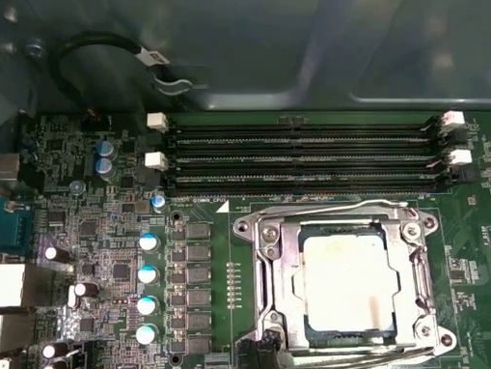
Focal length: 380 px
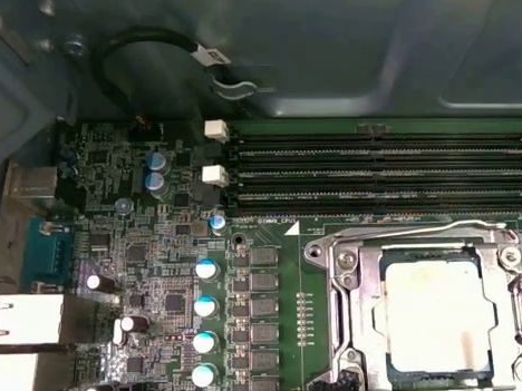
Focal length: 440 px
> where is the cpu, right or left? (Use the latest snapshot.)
Right
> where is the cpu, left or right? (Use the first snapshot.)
Right
